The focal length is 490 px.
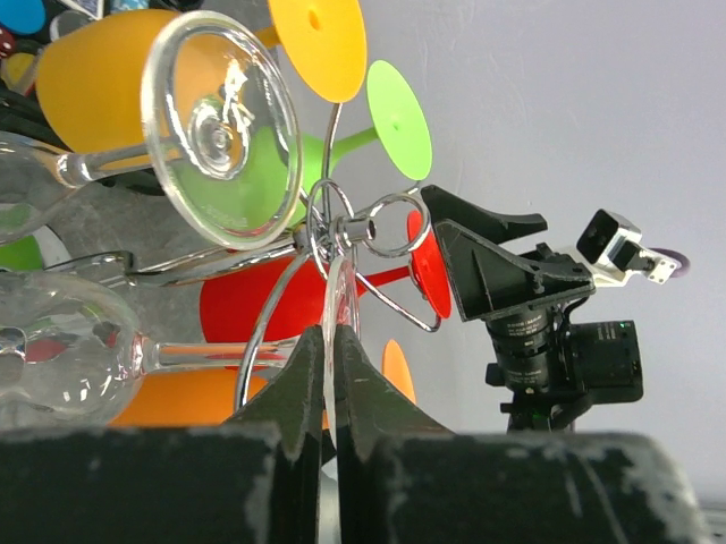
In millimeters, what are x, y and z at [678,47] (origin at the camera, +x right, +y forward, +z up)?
(415, 660, 297)

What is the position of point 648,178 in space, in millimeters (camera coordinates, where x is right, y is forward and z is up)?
(396, 696, 130)

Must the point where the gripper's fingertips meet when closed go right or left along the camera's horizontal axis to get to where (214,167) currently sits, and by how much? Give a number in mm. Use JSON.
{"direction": "left", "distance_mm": 35}

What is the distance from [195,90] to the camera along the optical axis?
5.44 inches

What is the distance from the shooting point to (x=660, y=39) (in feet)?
2.186

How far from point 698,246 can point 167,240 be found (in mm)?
696

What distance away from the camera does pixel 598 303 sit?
2.441ft

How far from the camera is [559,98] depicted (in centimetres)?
72.5

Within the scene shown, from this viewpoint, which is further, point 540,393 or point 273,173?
point 540,393

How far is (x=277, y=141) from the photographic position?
170mm

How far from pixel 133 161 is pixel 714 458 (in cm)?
85.1

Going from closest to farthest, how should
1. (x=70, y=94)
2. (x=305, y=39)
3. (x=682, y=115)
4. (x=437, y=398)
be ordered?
(x=305, y=39)
(x=70, y=94)
(x=682, y=115)
(x=437, y=398)

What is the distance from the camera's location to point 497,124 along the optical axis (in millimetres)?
763

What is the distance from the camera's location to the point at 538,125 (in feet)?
2.430

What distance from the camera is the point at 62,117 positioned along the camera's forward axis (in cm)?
24.9

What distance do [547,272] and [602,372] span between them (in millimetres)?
128

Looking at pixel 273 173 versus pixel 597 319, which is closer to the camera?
pixel 273 173

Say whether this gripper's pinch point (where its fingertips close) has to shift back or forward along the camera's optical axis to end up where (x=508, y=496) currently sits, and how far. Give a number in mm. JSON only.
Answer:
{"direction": "back", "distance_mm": 118}

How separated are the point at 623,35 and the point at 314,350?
0.756m

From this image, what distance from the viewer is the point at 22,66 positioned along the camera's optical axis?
37.9 centimetres

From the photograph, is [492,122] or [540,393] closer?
[540,393]

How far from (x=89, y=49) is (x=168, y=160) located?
168mm

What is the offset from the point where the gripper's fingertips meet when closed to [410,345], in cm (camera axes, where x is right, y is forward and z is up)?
(9.2, 73.3, -11.2)

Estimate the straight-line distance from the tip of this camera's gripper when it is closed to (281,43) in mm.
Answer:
118

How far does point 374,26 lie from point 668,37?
0.425m

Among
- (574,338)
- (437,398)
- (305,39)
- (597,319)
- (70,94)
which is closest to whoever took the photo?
(305,39)

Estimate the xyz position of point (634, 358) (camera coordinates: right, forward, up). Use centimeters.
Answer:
(23.3, 43.0, -7.5)
